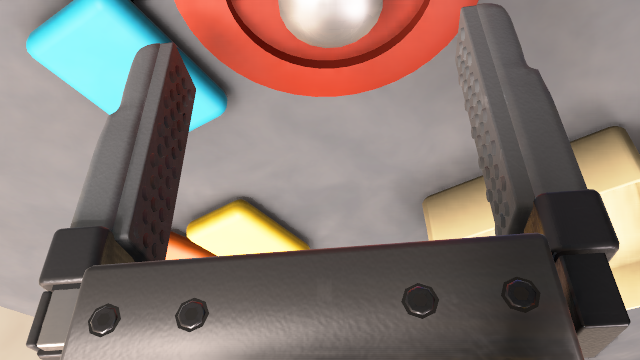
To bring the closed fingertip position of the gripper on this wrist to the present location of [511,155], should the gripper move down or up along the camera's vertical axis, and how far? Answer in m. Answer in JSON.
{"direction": "down", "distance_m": 0.028}

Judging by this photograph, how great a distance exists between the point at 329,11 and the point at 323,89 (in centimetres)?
4.0

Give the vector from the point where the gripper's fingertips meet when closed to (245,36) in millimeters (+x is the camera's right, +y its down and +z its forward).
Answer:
(-21, -8, 16)

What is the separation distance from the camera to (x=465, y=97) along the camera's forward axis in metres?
0.119

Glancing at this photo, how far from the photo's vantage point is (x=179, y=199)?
365 millimetres

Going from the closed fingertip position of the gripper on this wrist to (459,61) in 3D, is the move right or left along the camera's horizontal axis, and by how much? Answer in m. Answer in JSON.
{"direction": "right", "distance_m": 0.034}

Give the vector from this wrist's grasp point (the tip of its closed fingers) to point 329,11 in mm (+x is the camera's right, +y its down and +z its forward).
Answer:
(3, -8, -6)

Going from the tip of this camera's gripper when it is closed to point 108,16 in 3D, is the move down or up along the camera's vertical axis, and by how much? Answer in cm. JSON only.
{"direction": "up", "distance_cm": 4.1}

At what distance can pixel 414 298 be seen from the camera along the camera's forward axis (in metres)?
0.066

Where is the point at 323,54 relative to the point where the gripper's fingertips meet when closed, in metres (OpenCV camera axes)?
(0.002, -0.006, 0.026)

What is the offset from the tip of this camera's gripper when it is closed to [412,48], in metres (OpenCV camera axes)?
(0.028, -0.006, 0.021)

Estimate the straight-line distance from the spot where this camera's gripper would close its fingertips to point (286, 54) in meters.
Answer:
0.027

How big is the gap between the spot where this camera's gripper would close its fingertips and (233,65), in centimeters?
3.7

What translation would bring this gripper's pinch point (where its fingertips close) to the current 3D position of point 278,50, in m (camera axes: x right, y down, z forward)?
(-0.012, -0.006, 0.024)

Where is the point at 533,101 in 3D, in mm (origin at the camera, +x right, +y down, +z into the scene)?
(41, -15, 95)

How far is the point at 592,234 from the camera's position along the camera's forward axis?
0.077 meters

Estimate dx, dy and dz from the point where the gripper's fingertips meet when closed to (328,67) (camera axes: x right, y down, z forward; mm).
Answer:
(3, -2, 26)

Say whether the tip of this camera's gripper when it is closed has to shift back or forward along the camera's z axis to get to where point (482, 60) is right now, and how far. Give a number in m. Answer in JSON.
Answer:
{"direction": "back", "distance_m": 0.022}

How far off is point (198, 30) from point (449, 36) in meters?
0.073
